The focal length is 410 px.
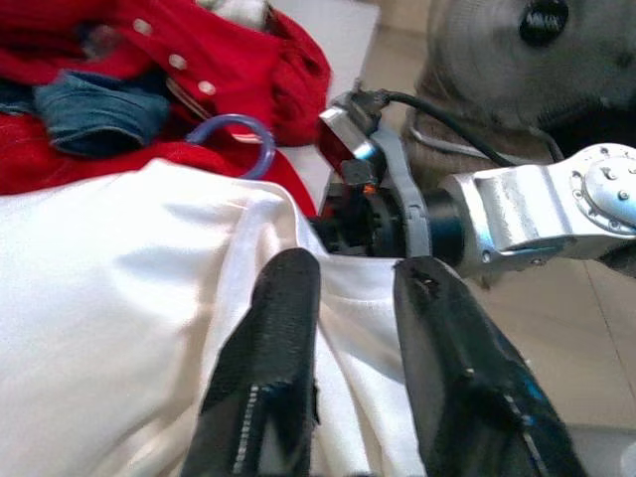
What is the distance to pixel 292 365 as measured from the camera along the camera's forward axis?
0.202ft

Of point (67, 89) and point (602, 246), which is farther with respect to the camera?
point (67, 89)

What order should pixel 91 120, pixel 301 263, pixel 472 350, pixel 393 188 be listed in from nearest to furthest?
pixel 472 350
pixel 301 263
pixel 393 188
pixel 91 120

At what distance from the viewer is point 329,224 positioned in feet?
0.709

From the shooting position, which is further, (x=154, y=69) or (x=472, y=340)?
(x=154, y=69)

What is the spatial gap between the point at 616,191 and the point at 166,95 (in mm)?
349

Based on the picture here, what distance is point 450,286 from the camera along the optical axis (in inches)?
3.15

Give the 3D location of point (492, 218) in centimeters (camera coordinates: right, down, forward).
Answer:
(9.2, -1.2, 21.2)

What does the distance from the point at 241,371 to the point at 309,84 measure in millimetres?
461

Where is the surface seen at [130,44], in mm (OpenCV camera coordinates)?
(-164, -172, 346)

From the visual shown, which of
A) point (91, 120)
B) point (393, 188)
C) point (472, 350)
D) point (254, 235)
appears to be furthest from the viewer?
point (91, 120)

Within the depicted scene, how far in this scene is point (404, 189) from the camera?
0.678 feet

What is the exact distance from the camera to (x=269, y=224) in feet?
0.569

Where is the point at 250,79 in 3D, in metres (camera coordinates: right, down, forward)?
(-0.062, -0.146, 0.362)

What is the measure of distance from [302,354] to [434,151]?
99.5 centimetres

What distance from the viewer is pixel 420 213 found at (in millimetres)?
202

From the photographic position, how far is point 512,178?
215 millimetres

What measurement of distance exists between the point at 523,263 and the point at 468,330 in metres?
0.177

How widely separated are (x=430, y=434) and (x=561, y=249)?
19.1 centimetres

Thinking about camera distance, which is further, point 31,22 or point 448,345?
point 31,22

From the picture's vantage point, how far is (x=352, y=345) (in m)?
0.149

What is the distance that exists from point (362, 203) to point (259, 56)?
24.8cm

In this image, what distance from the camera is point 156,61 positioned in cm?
34.3
